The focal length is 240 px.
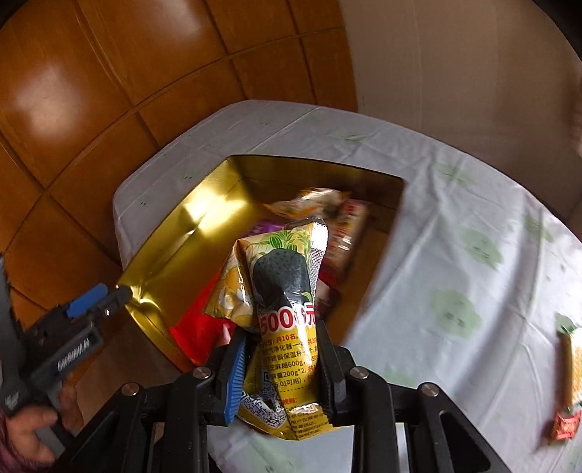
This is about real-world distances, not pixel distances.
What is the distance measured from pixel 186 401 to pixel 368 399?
56 mm

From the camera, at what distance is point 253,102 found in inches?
26.39

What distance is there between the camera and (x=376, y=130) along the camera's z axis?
1.332ft

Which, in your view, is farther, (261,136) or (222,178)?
(261,136)

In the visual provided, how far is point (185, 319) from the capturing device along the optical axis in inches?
9.19

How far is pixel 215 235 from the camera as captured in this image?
329mm

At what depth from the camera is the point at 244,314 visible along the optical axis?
0.099 metres

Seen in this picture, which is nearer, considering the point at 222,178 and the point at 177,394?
the point at 177,394

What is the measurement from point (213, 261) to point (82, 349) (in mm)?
203

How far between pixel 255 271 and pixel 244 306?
0.054 feet

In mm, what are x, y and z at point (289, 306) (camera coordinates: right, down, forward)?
(-1, 27, 90)

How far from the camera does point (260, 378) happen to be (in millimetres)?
88

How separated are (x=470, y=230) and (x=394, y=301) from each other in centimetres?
14.2

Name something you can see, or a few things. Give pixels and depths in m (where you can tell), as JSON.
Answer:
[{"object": "yellow snack bag", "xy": [285, 302], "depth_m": 0.091}, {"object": "long cracker pack", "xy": [575, 365]}, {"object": "gold box", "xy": [191, 224], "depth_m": 0.344}, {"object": "small red sweet", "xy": [565, 426]}]

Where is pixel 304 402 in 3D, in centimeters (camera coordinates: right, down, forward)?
(0.6, 6.5, 7.9)

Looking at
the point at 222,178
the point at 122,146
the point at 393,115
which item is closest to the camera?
the point at 222,178

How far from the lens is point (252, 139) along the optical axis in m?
0.493

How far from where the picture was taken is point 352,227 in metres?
0.248
